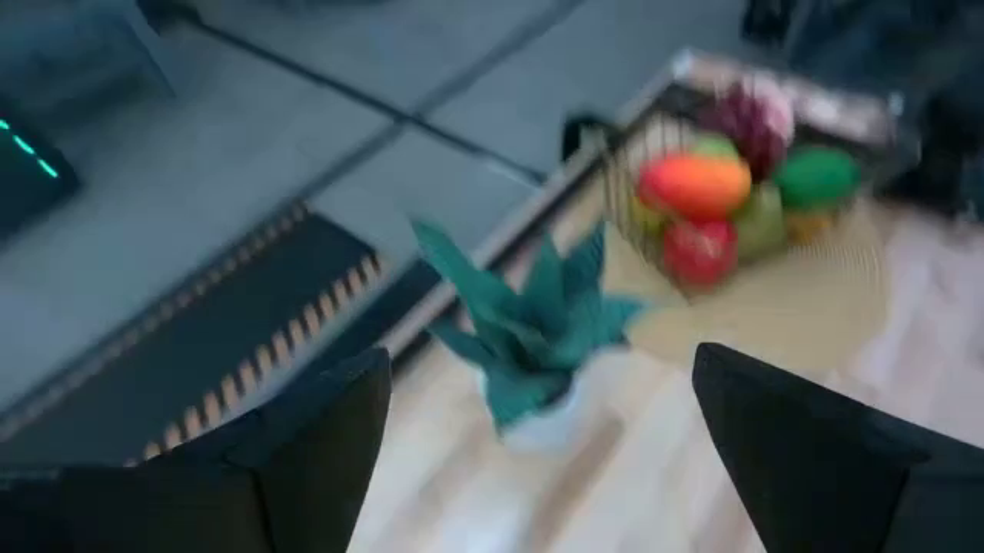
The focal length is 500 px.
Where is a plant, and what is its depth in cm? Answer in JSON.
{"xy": [558, 340], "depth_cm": 38.5}
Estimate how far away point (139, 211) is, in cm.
215.0
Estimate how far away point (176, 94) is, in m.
2.75
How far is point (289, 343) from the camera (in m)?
1.61
